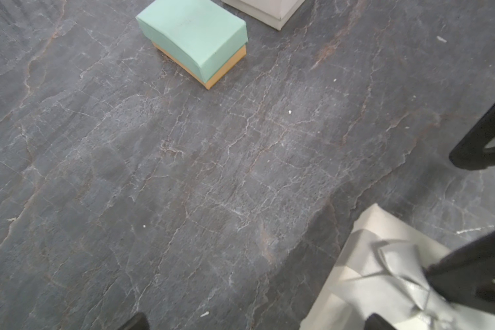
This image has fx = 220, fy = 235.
What's the offset between my fingertips and the white bow box at (376, 281), per axis of my own frame? Round it.
Answer:
5 centimetres to the right, 1 centimetre up and 1 centimetre forward in the hand's frame.
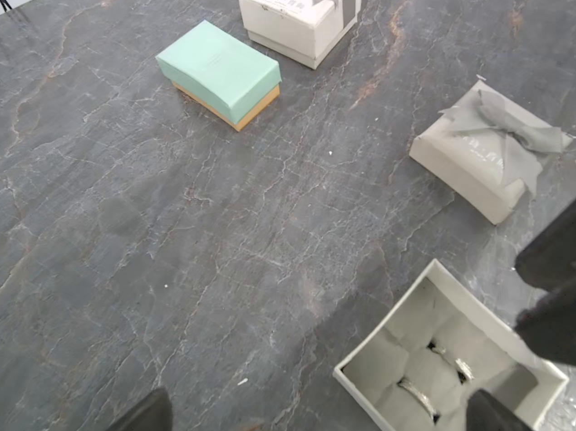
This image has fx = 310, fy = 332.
What's the offset between my fingertips and the teal box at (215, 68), per axis of my own frame? Round it.
Answer:
8 centimetres to the left, 8 centimetres up and 18 centimetres forward in the hand's frame.
